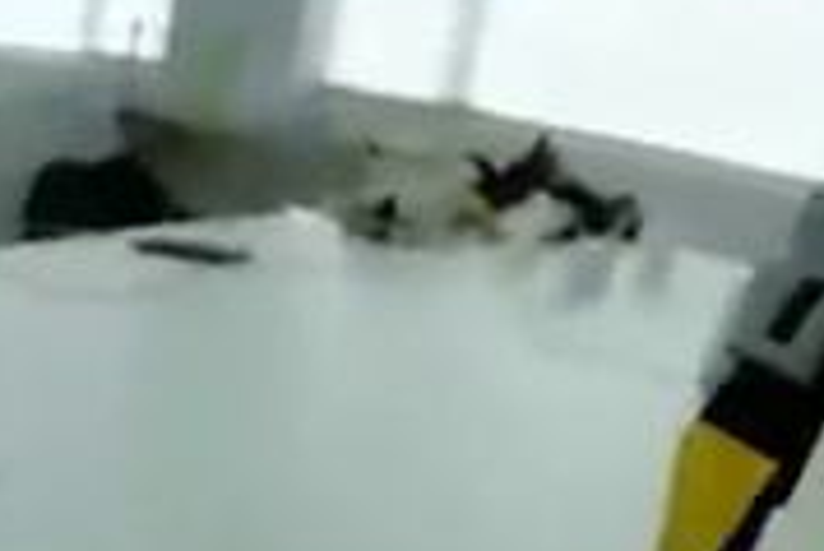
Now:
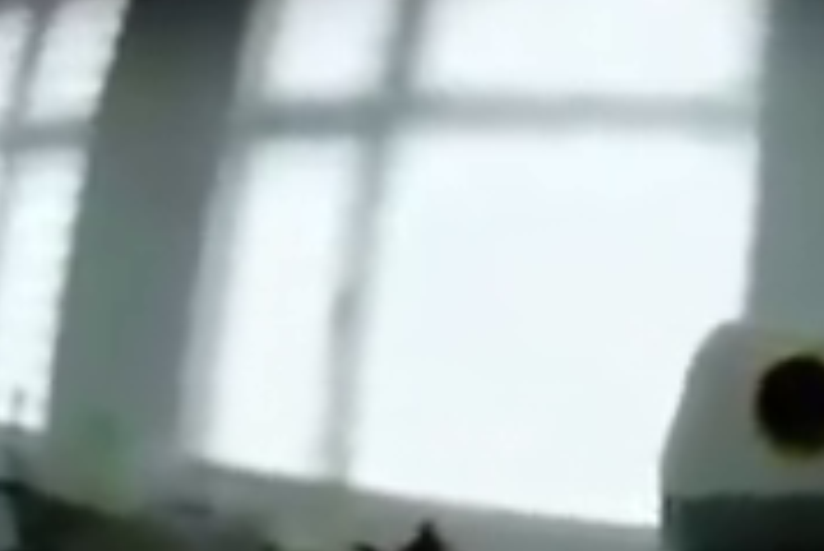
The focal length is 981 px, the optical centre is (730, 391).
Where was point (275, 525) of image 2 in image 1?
[386, 133]
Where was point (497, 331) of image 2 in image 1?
out of view
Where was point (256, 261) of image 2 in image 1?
out of view
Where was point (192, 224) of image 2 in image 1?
out of view
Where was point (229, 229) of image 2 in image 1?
out of view
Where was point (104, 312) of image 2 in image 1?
out of view
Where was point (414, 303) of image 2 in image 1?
out of view
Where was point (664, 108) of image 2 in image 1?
out of view
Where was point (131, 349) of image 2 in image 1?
out of view
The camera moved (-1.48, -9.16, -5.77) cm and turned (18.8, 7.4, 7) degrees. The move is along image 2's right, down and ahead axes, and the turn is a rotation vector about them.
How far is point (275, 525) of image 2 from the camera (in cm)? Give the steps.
Match in image 1: (386, 133)
Lens distortion: too large to triangulate
Depth ≈ 256.1 cm
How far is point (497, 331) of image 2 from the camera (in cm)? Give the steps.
Match in image 1: out of view, so can't triangulate
Depth ≈ 254.2 cm
